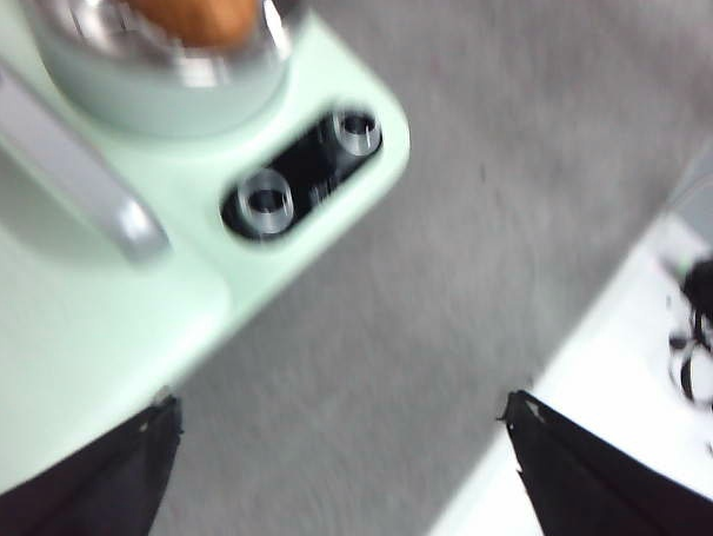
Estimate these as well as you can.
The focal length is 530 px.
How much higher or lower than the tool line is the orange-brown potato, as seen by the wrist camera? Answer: up 0.099 m
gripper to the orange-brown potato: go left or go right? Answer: left
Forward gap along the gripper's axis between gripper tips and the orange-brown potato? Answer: 0.197 m
